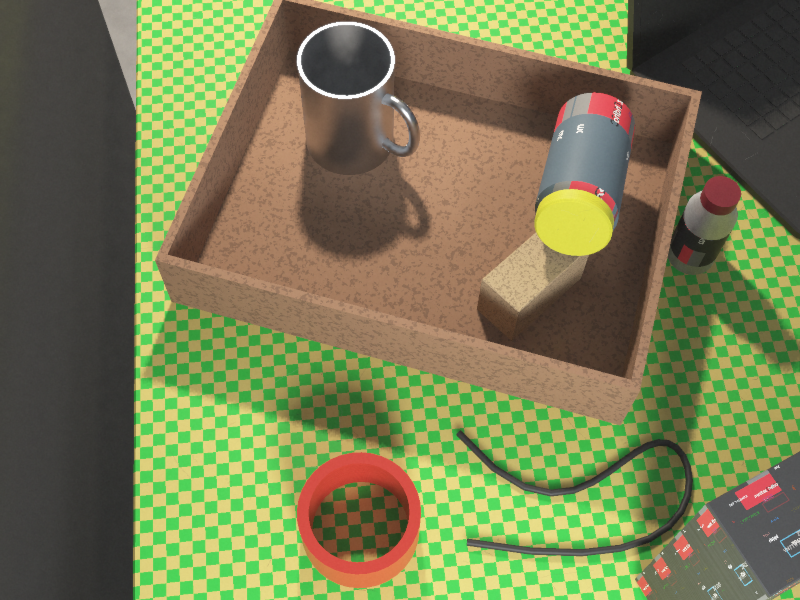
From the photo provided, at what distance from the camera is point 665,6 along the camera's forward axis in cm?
101.3

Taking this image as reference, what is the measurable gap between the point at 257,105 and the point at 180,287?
0.207 m

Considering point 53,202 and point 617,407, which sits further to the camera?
point 53,202

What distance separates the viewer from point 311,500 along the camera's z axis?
814 mm

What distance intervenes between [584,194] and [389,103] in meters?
0.190

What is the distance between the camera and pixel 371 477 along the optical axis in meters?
0.850

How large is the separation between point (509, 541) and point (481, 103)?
0.425 m

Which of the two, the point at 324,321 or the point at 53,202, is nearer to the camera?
the point at 324,321

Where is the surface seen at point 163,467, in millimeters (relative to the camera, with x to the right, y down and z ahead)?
(-192, 136, 868)

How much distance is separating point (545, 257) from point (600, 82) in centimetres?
18.9

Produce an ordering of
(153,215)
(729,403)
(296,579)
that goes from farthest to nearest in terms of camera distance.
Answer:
(153,215) → (729,403) → (296,579)

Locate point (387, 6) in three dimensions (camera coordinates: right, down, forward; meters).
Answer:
(-0.013, -0.300, 1.091)

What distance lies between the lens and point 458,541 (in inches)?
33.21

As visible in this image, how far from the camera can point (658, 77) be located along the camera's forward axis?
1039 mm

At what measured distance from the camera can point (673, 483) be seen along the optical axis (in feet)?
2.844

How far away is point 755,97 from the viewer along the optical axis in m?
1.028

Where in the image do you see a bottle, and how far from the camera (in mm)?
(705,226), 888 mm

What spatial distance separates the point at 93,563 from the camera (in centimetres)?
106.5
